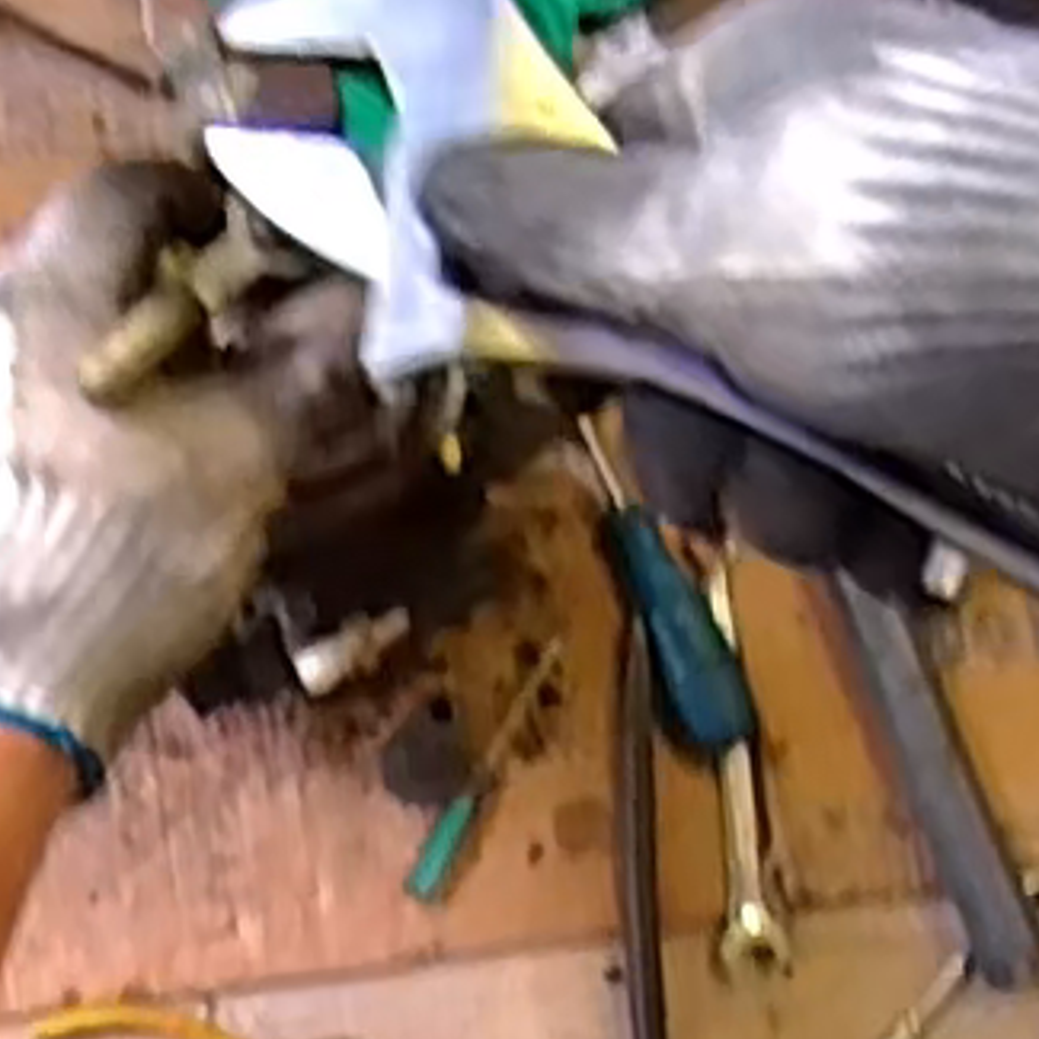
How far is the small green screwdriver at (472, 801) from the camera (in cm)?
67.6
